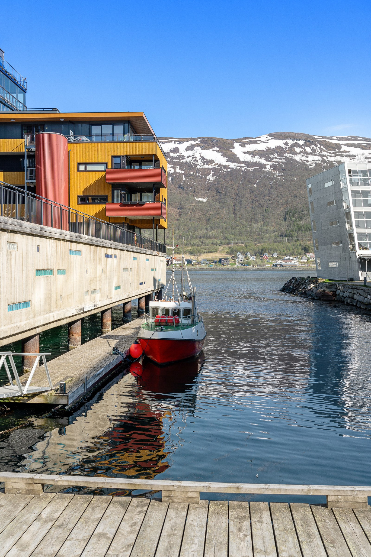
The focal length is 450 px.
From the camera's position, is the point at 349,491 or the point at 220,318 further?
the point at 220,318

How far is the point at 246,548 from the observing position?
6.60 m

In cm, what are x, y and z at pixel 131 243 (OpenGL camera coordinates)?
(-503, 325, -4153)

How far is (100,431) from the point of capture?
48.9 feet

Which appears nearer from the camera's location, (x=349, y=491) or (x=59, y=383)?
(x=349, y=491)

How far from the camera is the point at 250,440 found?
46.9ft

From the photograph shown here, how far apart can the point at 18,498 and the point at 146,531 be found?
2.50 meters

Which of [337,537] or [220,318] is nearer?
[337,537]

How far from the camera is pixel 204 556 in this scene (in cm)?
646

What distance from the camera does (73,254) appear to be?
952 inches

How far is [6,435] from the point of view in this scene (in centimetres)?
1440

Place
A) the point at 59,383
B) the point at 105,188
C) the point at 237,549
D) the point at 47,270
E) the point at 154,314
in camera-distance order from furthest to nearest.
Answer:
1. the point at 105,188
2. the point at 154,314
3. the point at 47,270
4. the point at 59,383
5. the point at 237,549

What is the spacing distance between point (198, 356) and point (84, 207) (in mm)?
25342

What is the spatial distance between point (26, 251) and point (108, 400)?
705cm

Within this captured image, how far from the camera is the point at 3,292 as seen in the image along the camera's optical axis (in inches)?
639

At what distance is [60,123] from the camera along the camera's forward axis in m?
49.5

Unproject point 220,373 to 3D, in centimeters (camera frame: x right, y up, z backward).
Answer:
(192, -524, -2473)

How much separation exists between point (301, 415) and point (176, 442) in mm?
5683

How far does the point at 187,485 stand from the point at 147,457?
5.29m

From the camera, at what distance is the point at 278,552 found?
6504 millimetres

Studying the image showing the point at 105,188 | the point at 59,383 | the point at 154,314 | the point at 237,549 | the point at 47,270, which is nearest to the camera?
the point at 237,549

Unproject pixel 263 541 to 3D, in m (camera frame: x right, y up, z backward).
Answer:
(1.17, -3.94, -6.72)

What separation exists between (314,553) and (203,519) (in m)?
1.75
